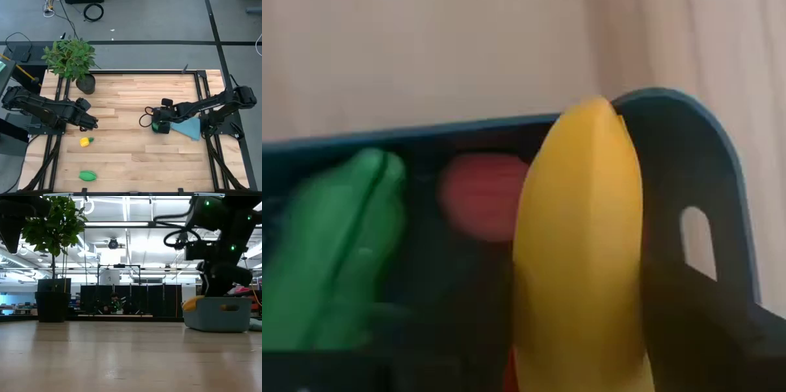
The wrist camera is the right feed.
Q: At what distance from the camera does the yellow banana near [576, 261] appear?
A: About 0.089 m.
Q: How far from the yellow banana near [576, 261] is point [610, 147]?
A: approx 0.027 m
Q: the depth at the tupperware near [694, 156]?
A: The depth is 0.126 m.
